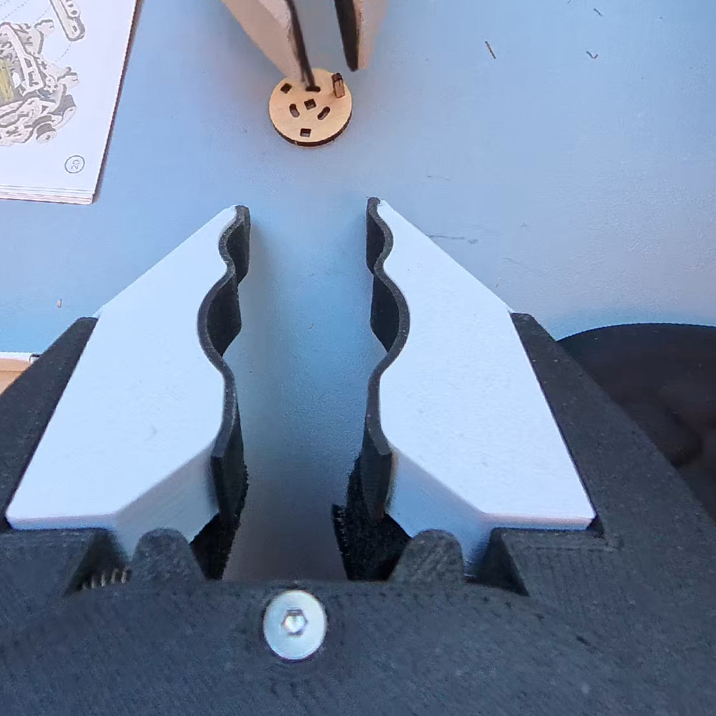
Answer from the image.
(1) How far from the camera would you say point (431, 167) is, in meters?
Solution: It's about 0.152m away.
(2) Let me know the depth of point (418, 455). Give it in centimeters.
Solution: Depth: 7.4cm.
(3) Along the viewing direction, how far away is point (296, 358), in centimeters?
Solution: It's about 14.8cm away.
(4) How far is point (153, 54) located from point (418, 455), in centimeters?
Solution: Around 15.9cm, point to point.
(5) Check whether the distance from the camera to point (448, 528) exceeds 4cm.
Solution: yes
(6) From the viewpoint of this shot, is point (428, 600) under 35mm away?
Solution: no
